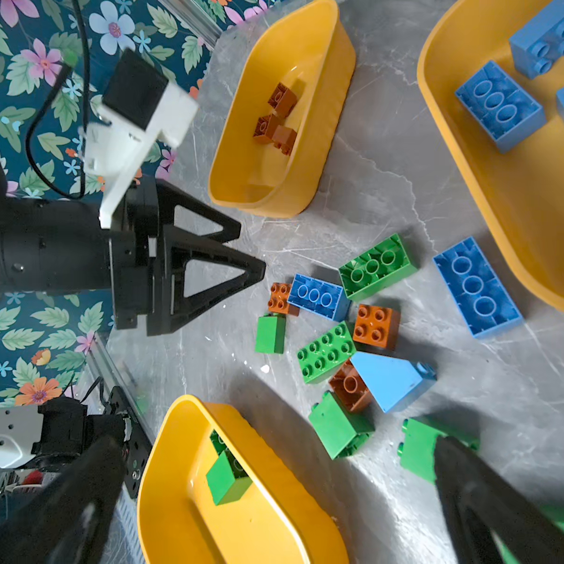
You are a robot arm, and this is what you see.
| forward gap from the jaw tips along the approach axis to the oblong green lego at pixel (324, 355) (meters) | 0.171 |
| end effector lateral offset to the stray green brick at pixel (383, 265) (meters; count right as positive) | 0.102 |
| left or right from the gripper to the oblong green lego at pixel (324, 355) | right |
| remaining stroke from the jaw tips to the stray green brick at pixel (383, 265) (meters) | 0.194 |
